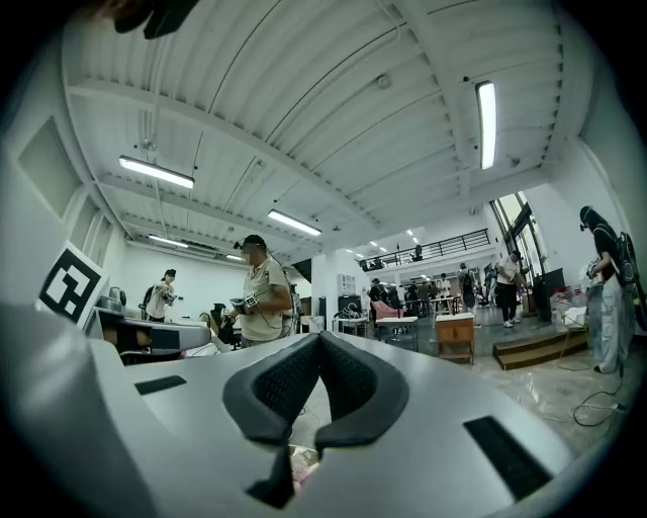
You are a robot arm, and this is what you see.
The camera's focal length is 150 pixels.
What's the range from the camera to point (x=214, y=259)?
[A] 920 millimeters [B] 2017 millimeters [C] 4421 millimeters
C
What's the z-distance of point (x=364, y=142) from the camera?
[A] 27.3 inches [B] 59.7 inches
B
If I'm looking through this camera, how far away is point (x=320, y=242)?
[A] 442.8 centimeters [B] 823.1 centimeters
A
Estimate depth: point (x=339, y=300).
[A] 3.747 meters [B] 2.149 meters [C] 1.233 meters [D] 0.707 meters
A
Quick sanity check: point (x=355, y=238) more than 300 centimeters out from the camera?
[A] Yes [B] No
A
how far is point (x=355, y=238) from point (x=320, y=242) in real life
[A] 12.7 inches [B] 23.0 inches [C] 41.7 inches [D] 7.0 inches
C
